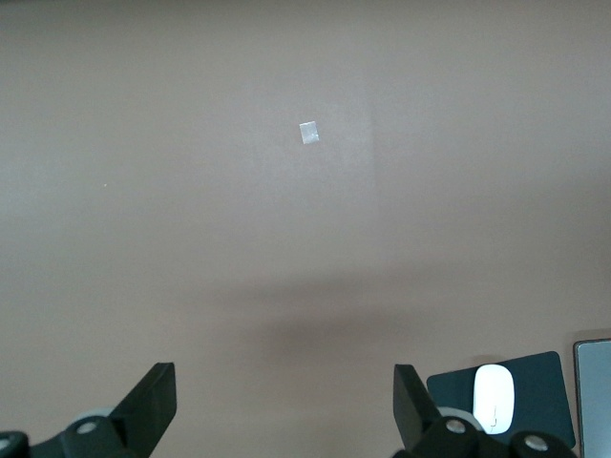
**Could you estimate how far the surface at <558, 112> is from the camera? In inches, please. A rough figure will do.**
Close to 21 in.

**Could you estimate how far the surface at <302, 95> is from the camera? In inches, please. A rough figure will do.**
Close to 21 in.

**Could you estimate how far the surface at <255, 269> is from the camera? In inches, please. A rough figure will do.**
Close to 23 in.

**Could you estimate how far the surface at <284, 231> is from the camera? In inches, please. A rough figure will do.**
Close to 22 in.

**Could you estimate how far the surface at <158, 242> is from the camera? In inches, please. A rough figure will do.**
Close to 23 in.

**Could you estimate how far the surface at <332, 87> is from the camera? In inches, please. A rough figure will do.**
Close to 21 in.

